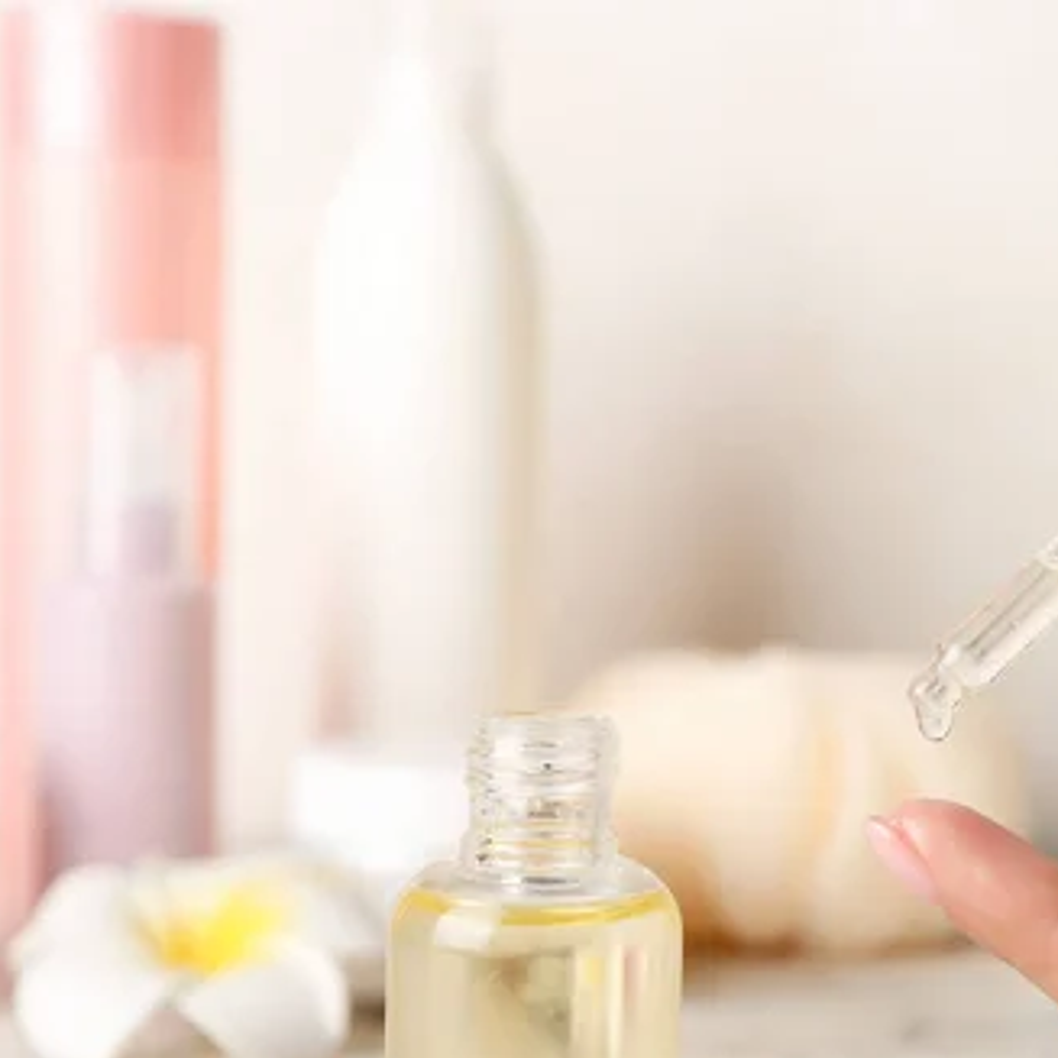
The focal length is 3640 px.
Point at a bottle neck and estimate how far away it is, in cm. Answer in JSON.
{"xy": [541, 794], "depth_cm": 36.7}
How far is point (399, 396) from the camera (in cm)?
58.8
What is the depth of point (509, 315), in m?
0.591
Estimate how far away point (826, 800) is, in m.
0.568
